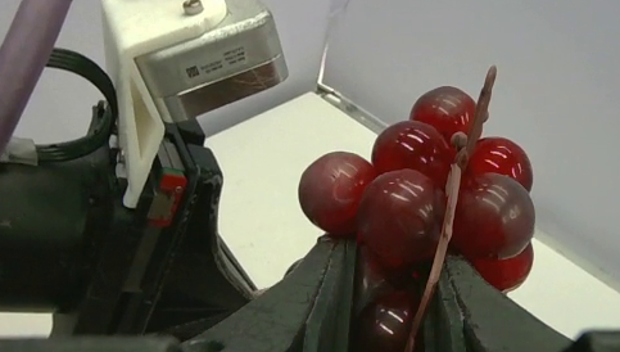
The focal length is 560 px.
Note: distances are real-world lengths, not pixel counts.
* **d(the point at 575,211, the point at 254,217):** 0.44 meters
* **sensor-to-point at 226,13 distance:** 0.17 meters
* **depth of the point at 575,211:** 0.74 meters
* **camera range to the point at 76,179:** 0.21 meters
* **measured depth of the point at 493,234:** 0.12 meters
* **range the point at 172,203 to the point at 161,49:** 0.05 meters
